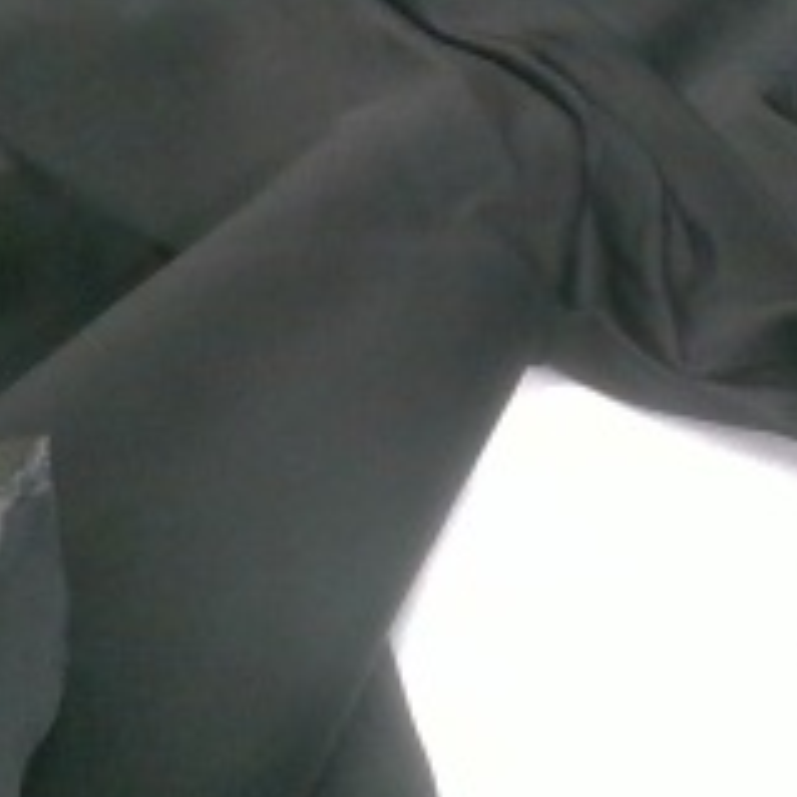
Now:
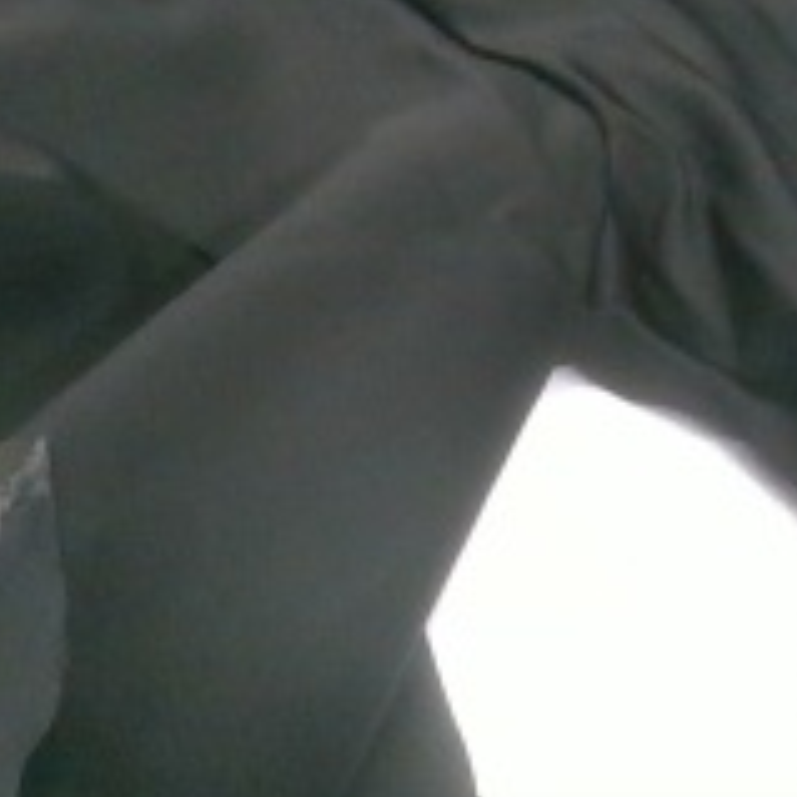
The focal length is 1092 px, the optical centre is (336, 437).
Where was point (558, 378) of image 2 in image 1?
[533, 378]
